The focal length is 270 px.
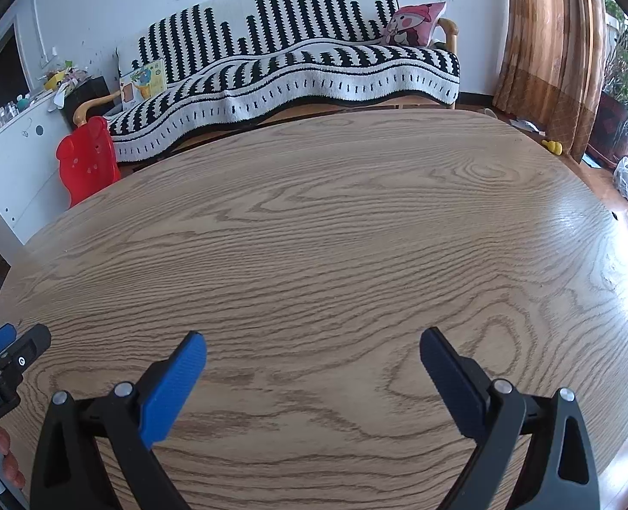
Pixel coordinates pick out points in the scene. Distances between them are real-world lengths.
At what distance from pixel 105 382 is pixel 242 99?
90.6 centimetres

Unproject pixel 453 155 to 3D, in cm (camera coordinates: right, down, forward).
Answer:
(17.1, -12.4, 27.7)

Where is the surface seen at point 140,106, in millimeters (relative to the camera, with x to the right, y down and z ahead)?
(-705, -613, 777)

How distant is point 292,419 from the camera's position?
0.418 feet

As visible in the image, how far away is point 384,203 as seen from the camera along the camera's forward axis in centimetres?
23.1

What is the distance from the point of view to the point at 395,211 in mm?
223

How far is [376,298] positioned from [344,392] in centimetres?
6.6

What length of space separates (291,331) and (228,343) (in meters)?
0.044

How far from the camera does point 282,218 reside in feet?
0.776

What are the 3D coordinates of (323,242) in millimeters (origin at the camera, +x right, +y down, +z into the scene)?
(7, -10, 210)

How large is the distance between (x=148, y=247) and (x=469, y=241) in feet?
1.008

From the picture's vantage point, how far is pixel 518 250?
17.7 cm

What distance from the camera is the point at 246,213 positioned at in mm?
249

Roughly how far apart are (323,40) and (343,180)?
4.149ft

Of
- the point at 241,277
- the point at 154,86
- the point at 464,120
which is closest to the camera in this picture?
the point at 241,277

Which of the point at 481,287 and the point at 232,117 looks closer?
the point at 481,287

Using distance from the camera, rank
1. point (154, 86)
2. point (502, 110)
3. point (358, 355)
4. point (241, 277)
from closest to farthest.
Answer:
point (358, 355), point (241, 277), point (154, 86), point (502, 110)

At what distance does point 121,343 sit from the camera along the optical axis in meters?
0.169

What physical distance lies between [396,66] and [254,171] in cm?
82.5

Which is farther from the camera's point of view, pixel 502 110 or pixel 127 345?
pixel 502 110

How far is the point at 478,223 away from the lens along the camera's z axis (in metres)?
0.202

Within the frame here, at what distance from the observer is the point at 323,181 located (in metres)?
0.265

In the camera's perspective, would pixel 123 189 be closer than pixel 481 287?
No
